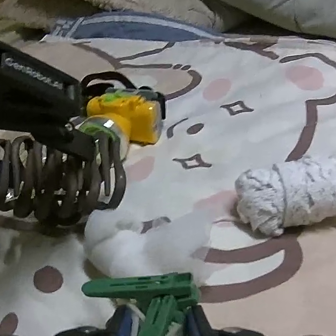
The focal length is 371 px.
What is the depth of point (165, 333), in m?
0.126
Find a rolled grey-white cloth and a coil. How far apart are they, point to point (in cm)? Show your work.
Rolled grey-white cloth: at (298, 195), depth ≈ 21.7 cm
Coil: at (54, 185), depth ≈ 23.5 cm
Gap in the image plane ≈ 15.4 cm
Depth gap = 23.5 − 21.7 = 1.8 cm
Total distance = √(gap in the image plane² + depth gap²) = √(15.4² + 1.8²) = 15.5 cm
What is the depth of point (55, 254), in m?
0.250
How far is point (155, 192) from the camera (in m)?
0.289
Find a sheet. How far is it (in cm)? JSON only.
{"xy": [328, 265], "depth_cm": 21.0}
